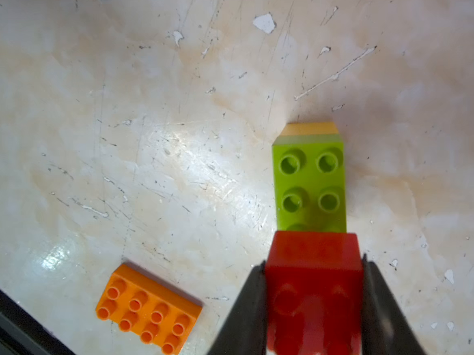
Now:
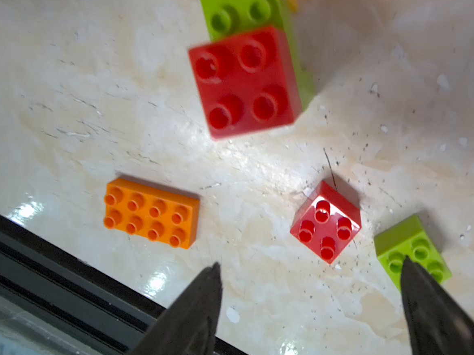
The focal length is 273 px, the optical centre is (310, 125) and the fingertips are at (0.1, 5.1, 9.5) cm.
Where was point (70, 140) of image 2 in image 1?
[83, 212]
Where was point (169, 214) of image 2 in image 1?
[170, 320]
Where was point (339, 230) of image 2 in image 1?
out of view
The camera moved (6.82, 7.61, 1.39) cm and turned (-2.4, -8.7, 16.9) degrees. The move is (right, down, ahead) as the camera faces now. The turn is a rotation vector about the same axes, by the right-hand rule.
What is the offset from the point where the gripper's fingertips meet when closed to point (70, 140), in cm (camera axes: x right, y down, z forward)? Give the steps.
In image 1: (83, 212)
Lens distortion: small
With the camera's turn undone = (83, 212) rotated by (2.4, 8.7, -16.9) degrees = (176, 242)
Shift in x = 176 - 70 = 106 px
Pixels from centre = 176 - 310 = -134 px
Depth = (focal length * move right - pixels from centre * move ahead) / shift = (273 * 6.82 - (-134) * 1.39) / 106 = (1861.86 - (-186.26)) / 106 = 2048.12 / 106 = 19.3 cm
Right of the camera = (x - centre x) * depth / focal length = (70 - 310) * 19.3 / 273 = -17.0 cm
Down from the camera = (y - centre y) * depth / focal length = (140 - 125) * 19.3 / 273 = 1.1 cm
From the fingertips = (right, down, depth) - fingertips = (-17.0, 1.1, 19.3) - (0.1, 5.1, 9.5) = (-17.1, -4.0, 9.8) cm
Between the fingers? no
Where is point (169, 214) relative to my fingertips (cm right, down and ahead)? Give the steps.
In image 1: (170, 320)
Lens distortion: small
With the camera's turn undone = (170, 320) rotated by (2.4, 8.7, -16.9) degrees = (276, 319)
Shift in x = 276 - 169 = 107 px
Pixels from centre = 276 - 310 = -34 px
Depth = (focal length * move right - pixels from centre * move ahead) / shift = (273 * 6.82 - (-34) * 1.39) / 107 = (1861.86 - (-47.26)) / 107 = 1909.12 / 107 = 17.8 cm
Right of the camera ~ -9.2 cm
Down from the camera ~ 5.5 cm
From the fingertips = (right, down, depth) - fingertips = (-9.2, 5.5, 17.8) - (0.1, 5.1, 9.5) = (-9.3, 0.4, 8.3) cm
Between the fingers? no
